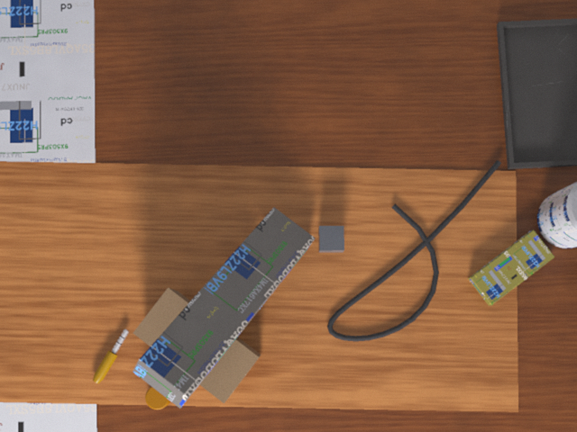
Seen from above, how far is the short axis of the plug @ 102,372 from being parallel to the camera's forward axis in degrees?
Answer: 60 deg
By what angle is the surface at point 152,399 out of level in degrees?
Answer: 0 deg
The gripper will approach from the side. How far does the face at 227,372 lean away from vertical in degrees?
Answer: 90 deg
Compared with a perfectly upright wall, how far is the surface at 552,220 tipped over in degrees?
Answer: 0 deg
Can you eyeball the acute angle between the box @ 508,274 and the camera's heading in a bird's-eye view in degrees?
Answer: 51 deg
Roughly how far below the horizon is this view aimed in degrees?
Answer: 83 deg
